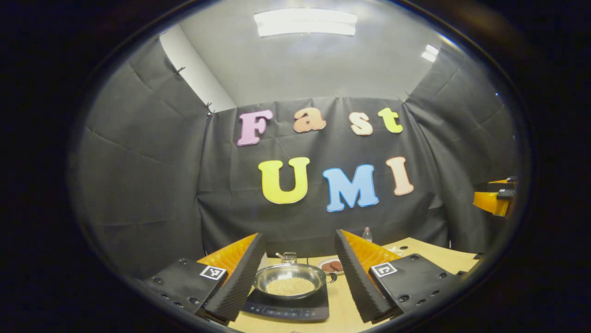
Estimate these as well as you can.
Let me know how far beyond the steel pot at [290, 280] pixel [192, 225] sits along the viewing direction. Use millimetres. 279
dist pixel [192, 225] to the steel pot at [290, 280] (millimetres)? 751
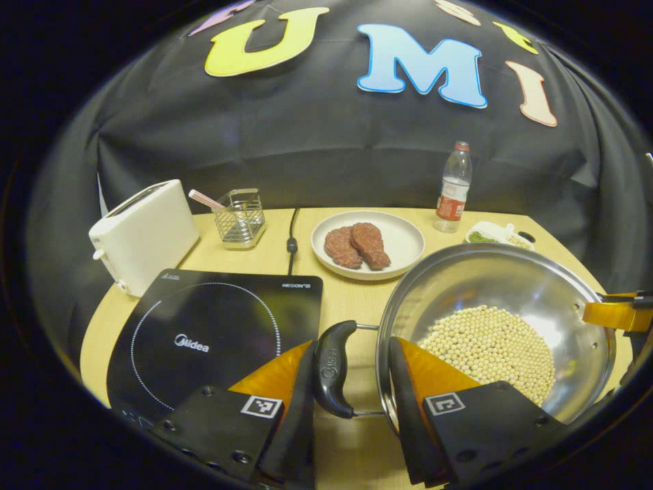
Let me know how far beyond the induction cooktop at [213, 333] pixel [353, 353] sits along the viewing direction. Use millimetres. 31
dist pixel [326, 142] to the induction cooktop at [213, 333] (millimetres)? 500
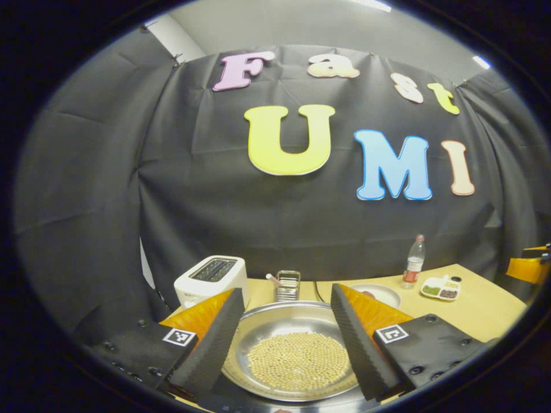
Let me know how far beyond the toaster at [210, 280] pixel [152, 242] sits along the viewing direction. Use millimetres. 271
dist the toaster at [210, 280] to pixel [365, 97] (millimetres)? 981
